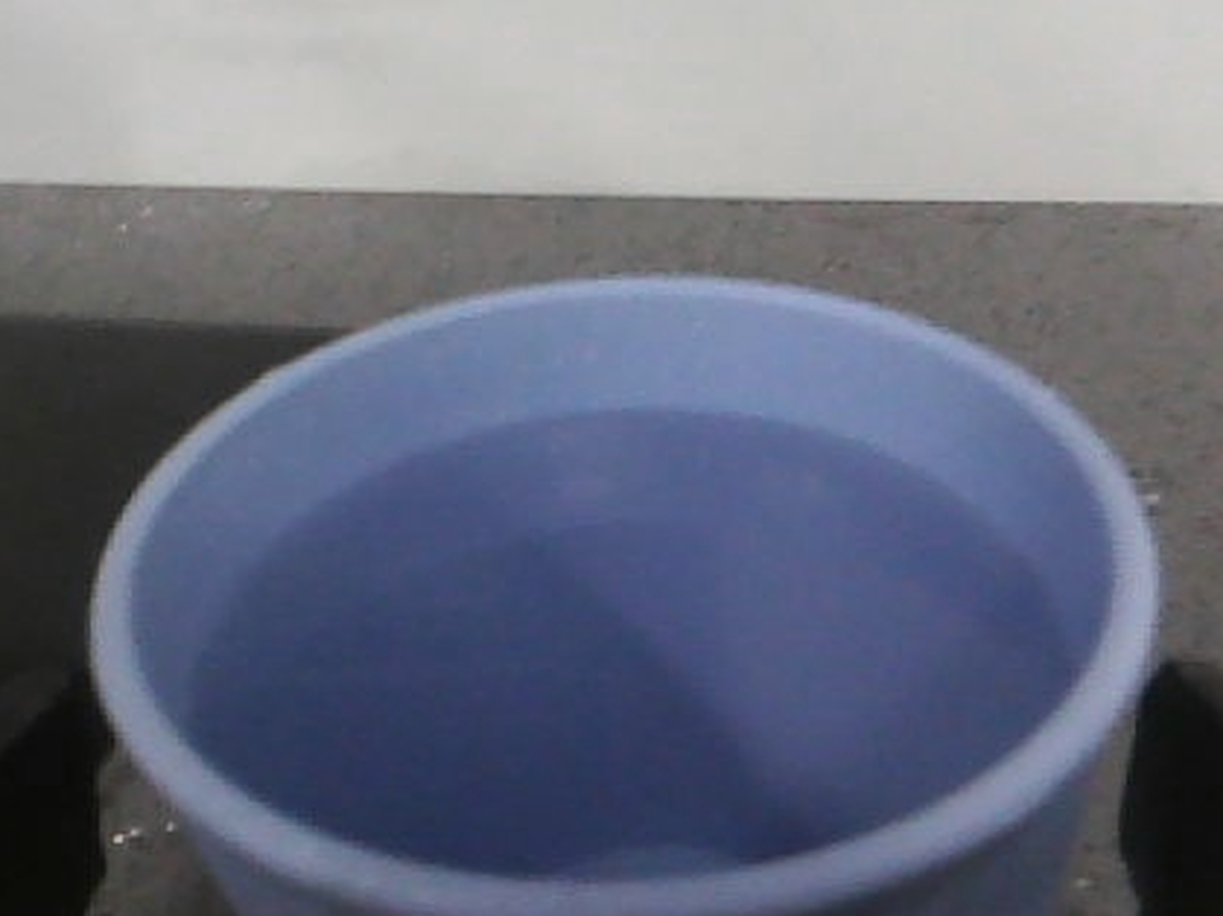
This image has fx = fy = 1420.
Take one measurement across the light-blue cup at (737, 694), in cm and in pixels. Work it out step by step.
Real span ≈ 7.0 cm
Edge pixels: (103, 694), (1133, 694)
Span in the image = 1133 − 103 = 1030 px
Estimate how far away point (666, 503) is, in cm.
15.7
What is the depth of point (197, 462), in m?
0.129
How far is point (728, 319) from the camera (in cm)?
15.5
